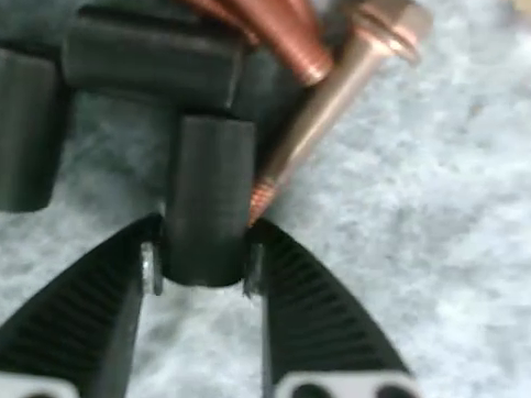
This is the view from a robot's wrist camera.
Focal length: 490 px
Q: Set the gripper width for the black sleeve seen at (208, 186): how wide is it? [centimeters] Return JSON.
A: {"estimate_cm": 1.6}
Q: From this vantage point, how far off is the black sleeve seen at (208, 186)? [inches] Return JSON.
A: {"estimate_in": 3.8}
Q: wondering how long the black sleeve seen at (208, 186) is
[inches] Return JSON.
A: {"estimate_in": 1.3}
